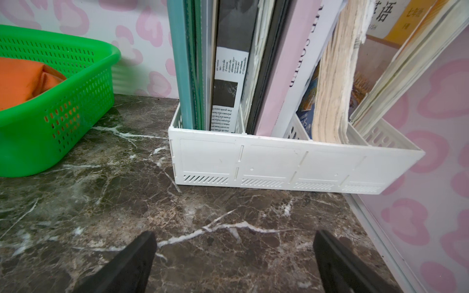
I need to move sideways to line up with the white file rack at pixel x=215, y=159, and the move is 0.023 m left.
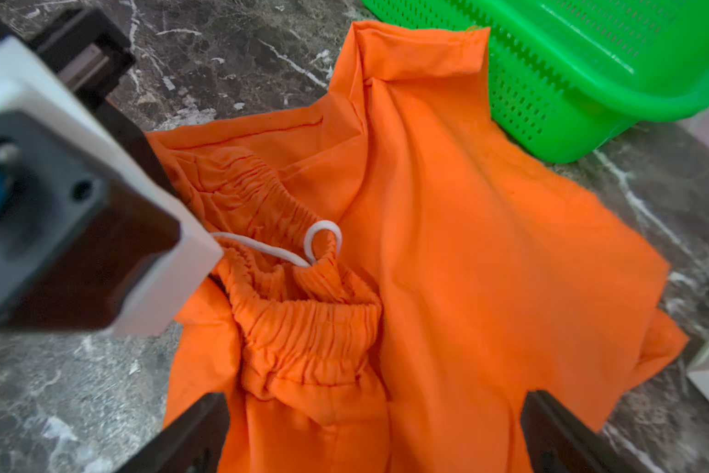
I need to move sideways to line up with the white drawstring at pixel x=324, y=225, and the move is 0.033 m left.
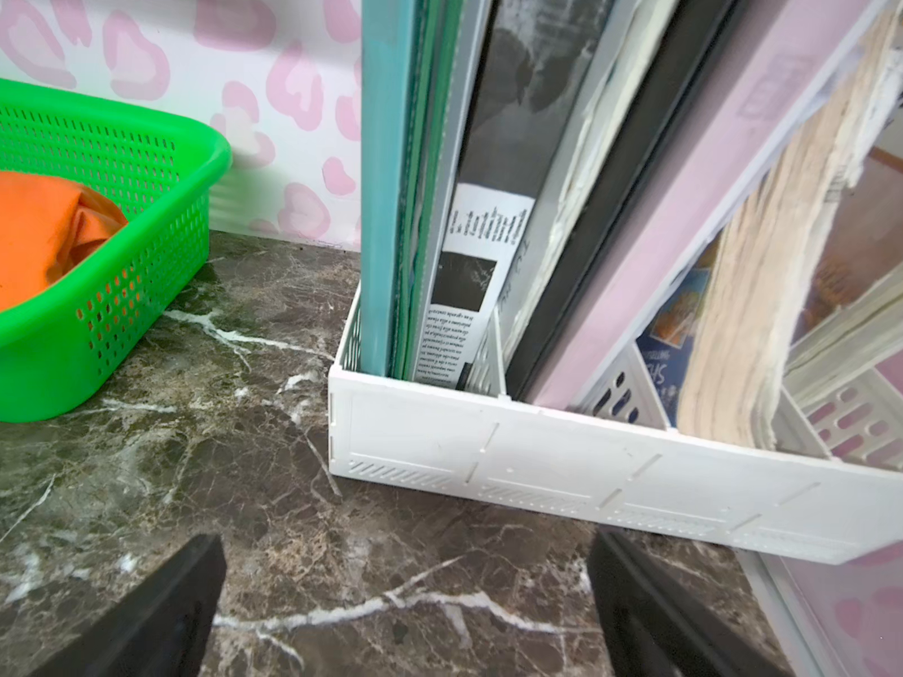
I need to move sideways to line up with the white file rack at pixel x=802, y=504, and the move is 0.210 m right.
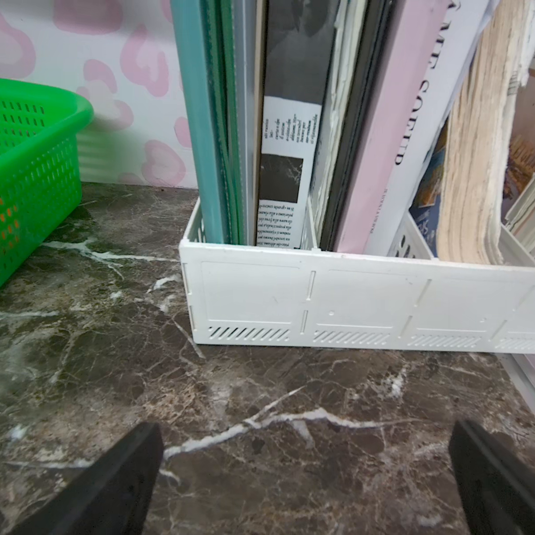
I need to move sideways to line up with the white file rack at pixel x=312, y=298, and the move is 0.005 m right.
